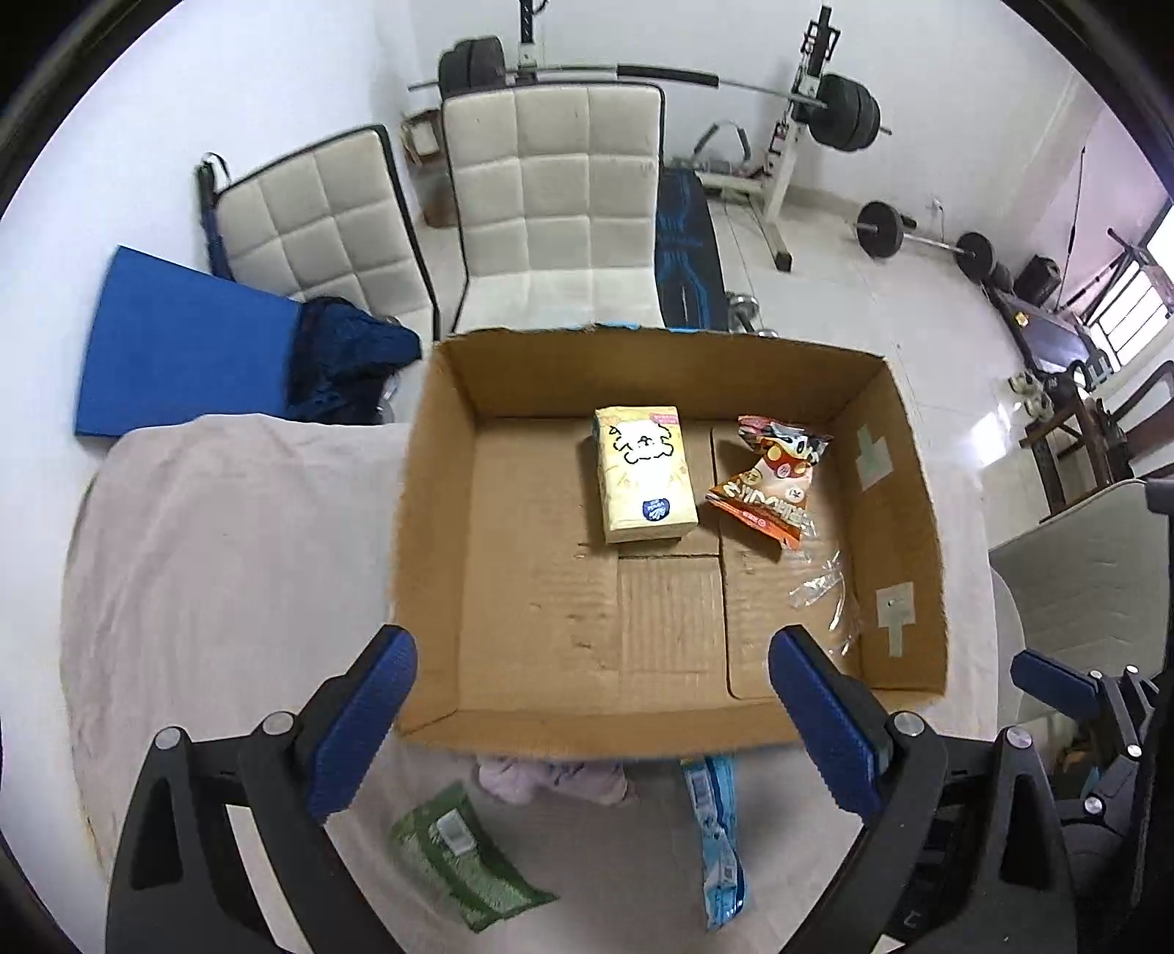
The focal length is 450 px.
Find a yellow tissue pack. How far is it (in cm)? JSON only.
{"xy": [644, 474], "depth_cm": 31.3}
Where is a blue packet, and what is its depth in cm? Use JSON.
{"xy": [716, 830], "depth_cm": 24.7}
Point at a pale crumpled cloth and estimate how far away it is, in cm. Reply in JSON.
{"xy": [551, 780], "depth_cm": 26.7}
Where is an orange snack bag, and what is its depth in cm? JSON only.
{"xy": [775, 481], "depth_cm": 31.6}
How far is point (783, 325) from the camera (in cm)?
138.3
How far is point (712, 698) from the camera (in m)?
0.303
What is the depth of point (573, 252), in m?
0.838
